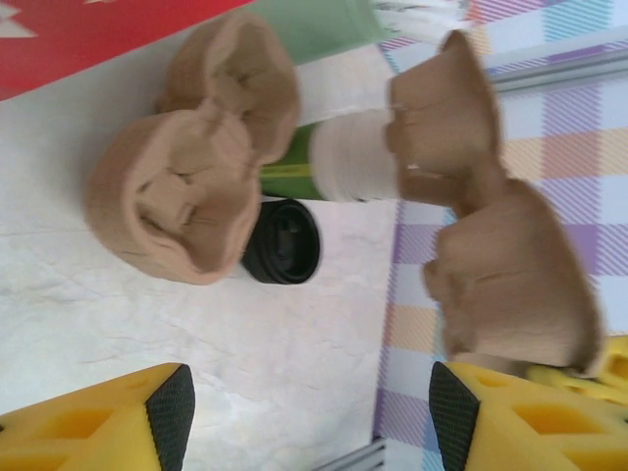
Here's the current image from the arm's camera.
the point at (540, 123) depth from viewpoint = 75 cm
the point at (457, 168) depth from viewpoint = 22 cm
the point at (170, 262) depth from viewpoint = 24 cm
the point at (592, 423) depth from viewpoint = 6 cm
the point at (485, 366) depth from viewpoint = 18 cm
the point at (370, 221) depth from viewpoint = 68 cm
